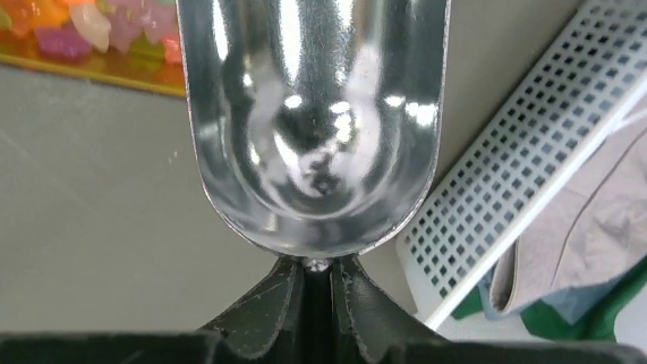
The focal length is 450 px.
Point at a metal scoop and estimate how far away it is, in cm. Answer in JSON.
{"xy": [314, 14], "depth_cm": 9.7}
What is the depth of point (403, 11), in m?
0.102
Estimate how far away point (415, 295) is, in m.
0.353
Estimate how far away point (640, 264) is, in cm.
43.1
